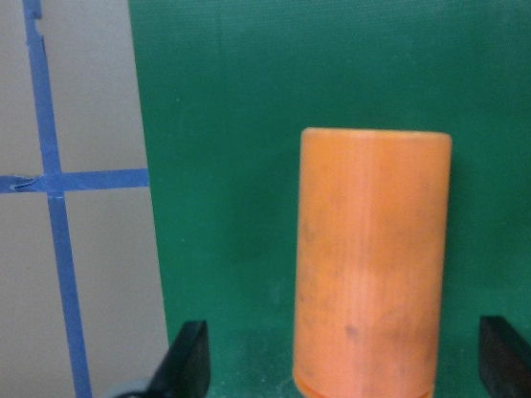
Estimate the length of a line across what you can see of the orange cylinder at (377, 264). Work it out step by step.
Real span ≈ 4.4 cm
Edges: (297, 262), (442, 267)
Span in the image = √((442 - 297)² + (267 - 262)²) = 145 px
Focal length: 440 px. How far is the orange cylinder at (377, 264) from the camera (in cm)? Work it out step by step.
Distance = focal length × real span / span in the image = 440 × 4.4 / 145 = 13.4 cm
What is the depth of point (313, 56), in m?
0.15
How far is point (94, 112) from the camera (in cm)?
23.7
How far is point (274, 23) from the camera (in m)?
0.15
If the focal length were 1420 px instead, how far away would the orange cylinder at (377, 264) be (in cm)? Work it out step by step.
Distance = focal length × real span / span in the image = 1420 × 4.4 / 145 = 43.1 cm
